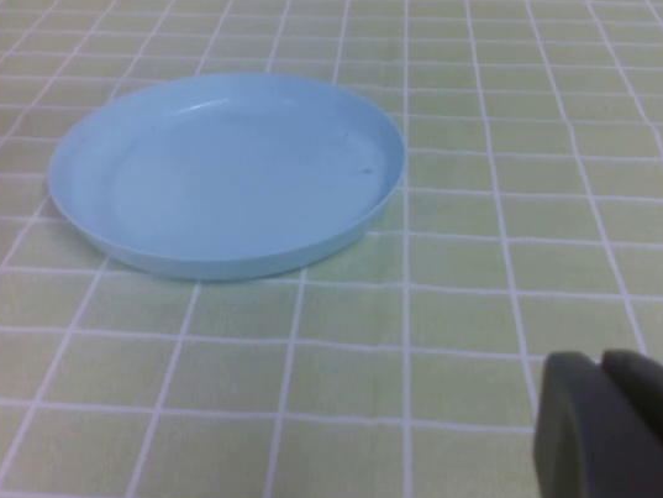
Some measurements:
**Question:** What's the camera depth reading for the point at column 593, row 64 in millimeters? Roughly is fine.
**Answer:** roughly 548 millimeters

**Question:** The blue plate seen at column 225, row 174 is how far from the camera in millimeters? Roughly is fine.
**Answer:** roughly 430 millimeters

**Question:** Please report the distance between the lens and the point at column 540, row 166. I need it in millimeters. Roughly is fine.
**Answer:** roughly 442 millimeters

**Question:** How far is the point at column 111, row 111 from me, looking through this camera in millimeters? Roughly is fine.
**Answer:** roughly 454 millimeters

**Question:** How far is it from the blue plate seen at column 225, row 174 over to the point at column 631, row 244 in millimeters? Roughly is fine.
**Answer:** roughly 221 millimeters

